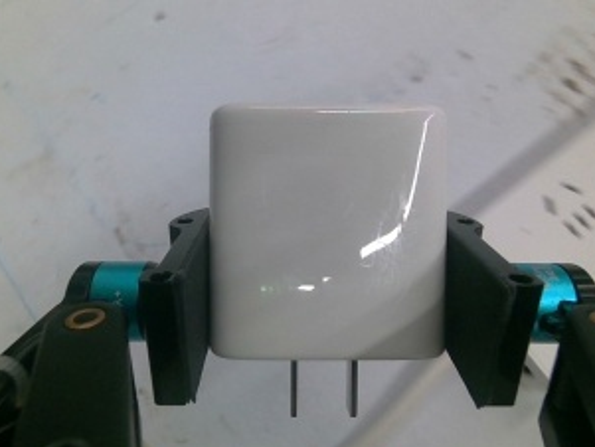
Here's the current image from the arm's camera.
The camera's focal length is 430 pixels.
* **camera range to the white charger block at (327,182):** 9 centimetres
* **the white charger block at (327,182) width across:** 5 centimetres
